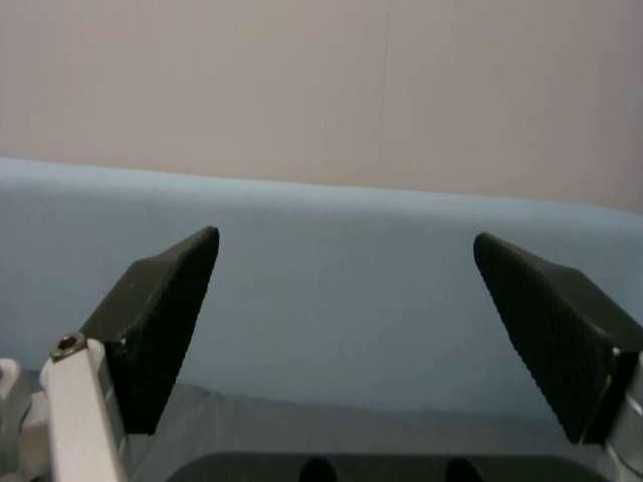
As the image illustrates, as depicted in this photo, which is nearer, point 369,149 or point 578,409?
point 578,409

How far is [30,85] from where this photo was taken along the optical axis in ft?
1.531

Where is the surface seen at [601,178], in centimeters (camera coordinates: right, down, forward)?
(39.4, -6.8, 44.8)

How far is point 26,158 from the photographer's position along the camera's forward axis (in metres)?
0.488

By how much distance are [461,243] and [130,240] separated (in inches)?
16.15

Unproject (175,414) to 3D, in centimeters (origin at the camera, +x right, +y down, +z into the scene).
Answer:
(-19.3, 17.3, 43.6)

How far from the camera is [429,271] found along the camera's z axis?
39.5 cm

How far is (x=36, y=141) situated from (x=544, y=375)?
0.639m

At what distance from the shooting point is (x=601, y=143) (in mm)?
441

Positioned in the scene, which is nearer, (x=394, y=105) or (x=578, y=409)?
(x=578, y=409)

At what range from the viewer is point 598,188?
17.72 inches

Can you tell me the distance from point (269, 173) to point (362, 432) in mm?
294

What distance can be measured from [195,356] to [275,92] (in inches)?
11.41

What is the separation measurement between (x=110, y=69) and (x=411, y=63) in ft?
1.377

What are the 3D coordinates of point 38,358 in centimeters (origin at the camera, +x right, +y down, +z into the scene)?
(-38.1, 11.8, 43.9)

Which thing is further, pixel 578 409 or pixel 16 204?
pixel 16 204

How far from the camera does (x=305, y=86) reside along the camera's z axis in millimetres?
445

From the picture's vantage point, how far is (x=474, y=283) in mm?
395

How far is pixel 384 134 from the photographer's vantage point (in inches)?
17.77

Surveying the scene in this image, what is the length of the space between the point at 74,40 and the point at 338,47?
0.369 metres

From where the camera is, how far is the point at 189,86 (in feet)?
1.487
